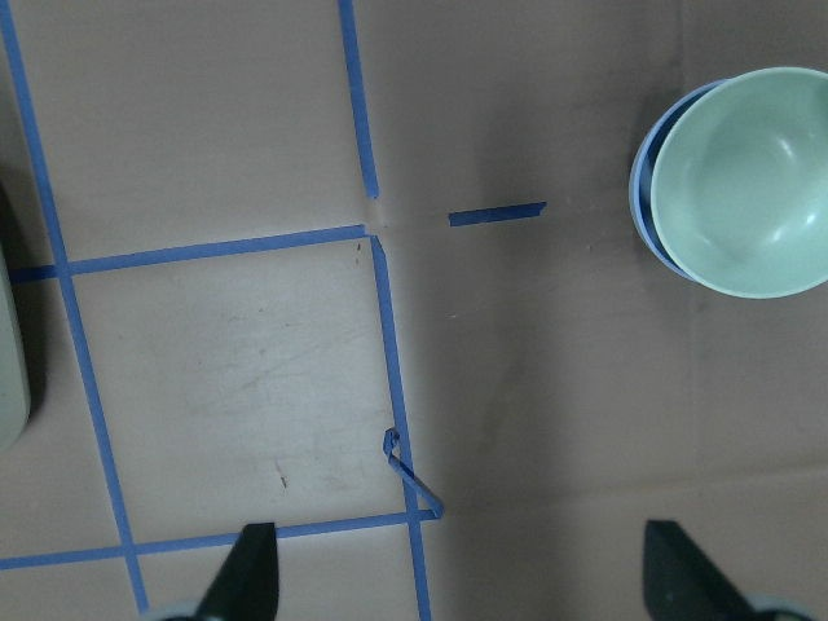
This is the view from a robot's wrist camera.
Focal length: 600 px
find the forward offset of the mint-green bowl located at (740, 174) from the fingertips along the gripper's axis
287 millimetres

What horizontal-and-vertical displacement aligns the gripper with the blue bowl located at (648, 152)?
right: 141 millimetres and up: 138 millimetres

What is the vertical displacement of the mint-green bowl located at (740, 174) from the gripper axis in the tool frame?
up: 129 millimetres

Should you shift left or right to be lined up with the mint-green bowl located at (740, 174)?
right

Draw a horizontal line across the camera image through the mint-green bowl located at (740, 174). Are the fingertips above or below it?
below

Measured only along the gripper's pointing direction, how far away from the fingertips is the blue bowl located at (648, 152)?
251 millimetres

